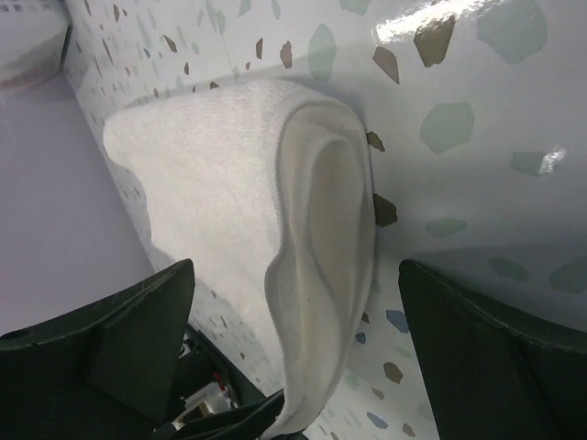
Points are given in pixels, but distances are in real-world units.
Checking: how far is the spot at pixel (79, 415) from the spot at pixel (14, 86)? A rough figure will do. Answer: Approximately 66 cm
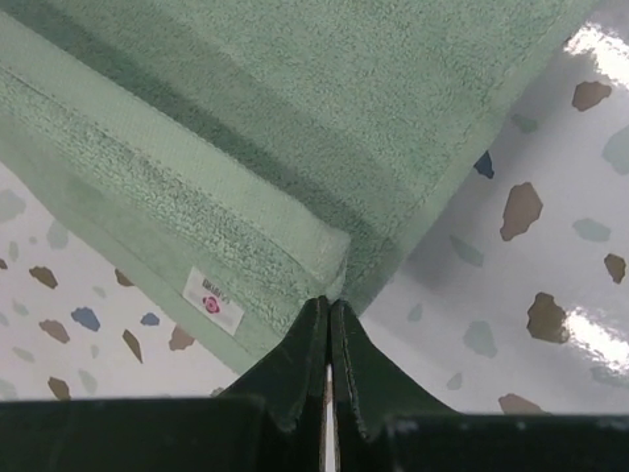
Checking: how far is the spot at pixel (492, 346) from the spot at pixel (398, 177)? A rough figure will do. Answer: Approximately 7 cm
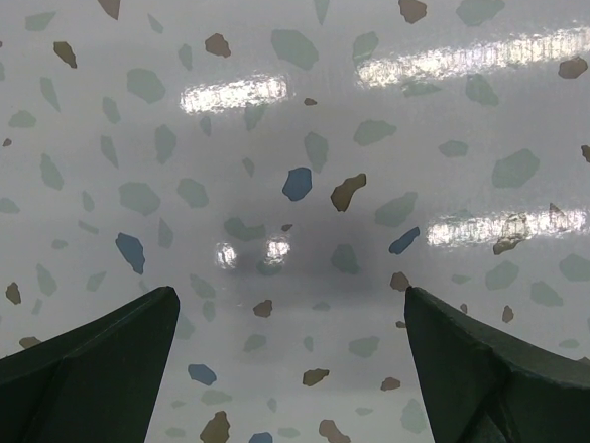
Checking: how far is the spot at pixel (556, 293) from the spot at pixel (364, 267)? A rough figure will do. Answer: Approximately 9 cm
